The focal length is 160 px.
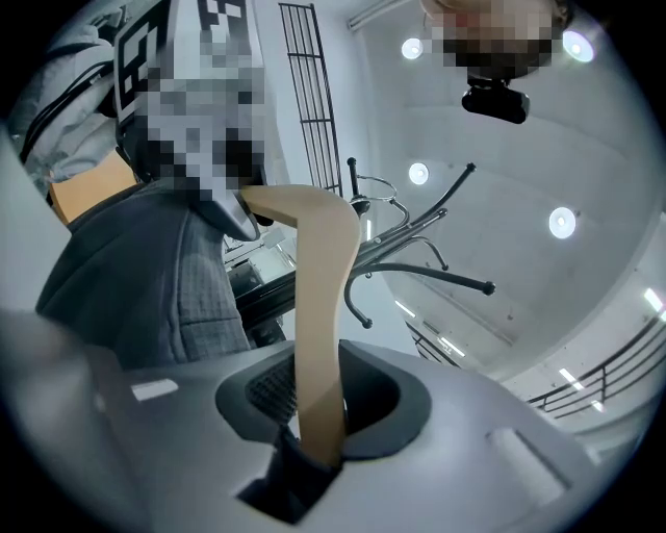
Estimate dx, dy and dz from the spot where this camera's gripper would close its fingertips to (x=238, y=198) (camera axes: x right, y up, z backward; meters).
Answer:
(-0.072, 0.108, -0.009)

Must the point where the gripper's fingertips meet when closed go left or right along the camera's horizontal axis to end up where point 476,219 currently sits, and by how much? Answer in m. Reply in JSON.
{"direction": "right", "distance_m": 3.609}

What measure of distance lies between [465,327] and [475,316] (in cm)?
54.9

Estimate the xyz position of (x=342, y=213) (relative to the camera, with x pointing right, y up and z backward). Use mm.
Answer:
(8, 36, -110)

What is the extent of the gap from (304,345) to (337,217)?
0.287 feet

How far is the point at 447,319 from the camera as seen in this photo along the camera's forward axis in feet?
15.317

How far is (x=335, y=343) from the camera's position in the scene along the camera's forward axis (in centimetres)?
9.0

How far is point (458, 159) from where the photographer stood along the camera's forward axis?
2.743m

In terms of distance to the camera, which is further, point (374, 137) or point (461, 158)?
point (374, 137)

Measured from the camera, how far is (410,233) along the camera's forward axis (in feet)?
1.029

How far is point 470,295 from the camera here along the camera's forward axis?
3.856 m

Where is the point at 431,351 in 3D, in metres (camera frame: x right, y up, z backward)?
(2.466, -2.173, -3.245)

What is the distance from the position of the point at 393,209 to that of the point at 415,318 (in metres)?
4.201

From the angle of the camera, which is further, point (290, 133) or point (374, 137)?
point (374, 137)

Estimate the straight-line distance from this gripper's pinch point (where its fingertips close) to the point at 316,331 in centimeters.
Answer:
2.0

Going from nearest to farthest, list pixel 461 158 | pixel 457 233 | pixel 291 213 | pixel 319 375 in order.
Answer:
1. pixel 319 375
2. pixel 291 213
3. pixel 461 158
4. pixel 457 233

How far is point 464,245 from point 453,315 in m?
2.545

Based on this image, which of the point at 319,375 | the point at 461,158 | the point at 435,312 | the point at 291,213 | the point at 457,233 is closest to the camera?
the point at 319,375

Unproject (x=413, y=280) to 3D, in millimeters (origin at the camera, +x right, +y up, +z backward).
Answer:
(2965, -597, -5342)

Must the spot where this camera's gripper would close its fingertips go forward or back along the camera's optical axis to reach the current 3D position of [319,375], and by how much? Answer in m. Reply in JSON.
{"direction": "back", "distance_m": 0.023}

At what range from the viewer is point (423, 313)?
18.148 ft

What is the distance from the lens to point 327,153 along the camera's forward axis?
3345 mm

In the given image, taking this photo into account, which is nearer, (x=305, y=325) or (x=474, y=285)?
(x=305, y=325)

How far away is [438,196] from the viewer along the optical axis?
137.54 inches

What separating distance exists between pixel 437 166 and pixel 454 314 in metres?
4.657

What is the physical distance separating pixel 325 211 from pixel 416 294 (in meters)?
6.339

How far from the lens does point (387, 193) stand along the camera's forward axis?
434.6 cm
